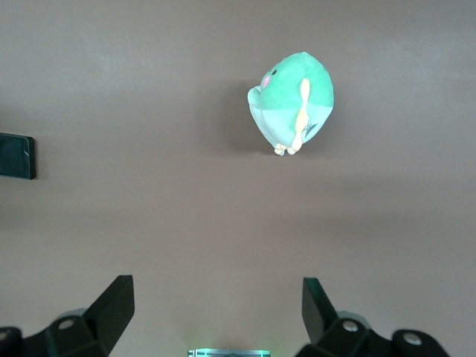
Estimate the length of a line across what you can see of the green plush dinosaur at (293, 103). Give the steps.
Physical size ≈ 10.6 cm
Edge pixels: (265, 74), (318, 129)
Apparent size = √((318 - 265)² + (129 - 74)²) = 76 px
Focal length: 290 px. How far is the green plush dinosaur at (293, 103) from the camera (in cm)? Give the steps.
Depth = focal length · physical size / apparent size = 290 · 10.6 / 76 = 40.4 cm
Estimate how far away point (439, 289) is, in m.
0.634
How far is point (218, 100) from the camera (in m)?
0.545
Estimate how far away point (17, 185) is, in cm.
57.9
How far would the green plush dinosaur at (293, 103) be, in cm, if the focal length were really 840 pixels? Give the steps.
Depth = focal length · physical size / apparent size = 840 · 10.6 / 76 = 117.2 cm
